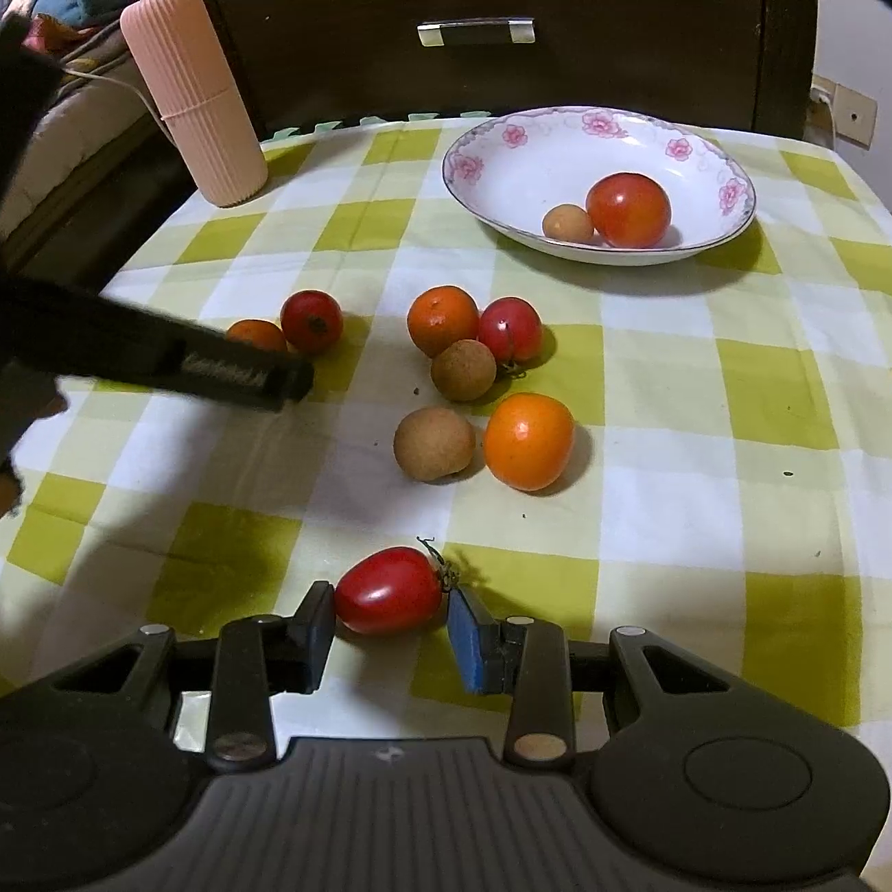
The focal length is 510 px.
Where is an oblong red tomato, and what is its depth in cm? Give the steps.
Position in the image: (390, 593)
Edges: (378, 551), (396, 632)
Span in pixels = sqrt((396 - 378)**2 + (632 - 551)**2) = 83 px
Physical span ~ 2.3 cm
Distance = focal length * physical span / span in pixels = 510 * 2.3 / 83 = 14.1 cm
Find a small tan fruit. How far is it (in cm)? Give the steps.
Position in the image: (436, 441)
Edges: (394, 455), (473, 429)
Span in pixels = sqrt((473 - 394)**2 + (455 - 429)**2) = 83 px
Physical span ~ 3.0 cm
Distance = focal length * physical span / span in pixels = 510 * 3.0 / 83 = 18.4 cm
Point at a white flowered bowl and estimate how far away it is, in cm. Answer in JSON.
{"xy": [519, 165], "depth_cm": 27.3}
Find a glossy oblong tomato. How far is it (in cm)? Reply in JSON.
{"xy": [626, 206], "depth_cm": 19.5}
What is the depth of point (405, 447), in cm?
18.4
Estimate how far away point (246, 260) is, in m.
0.29
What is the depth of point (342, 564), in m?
0.18
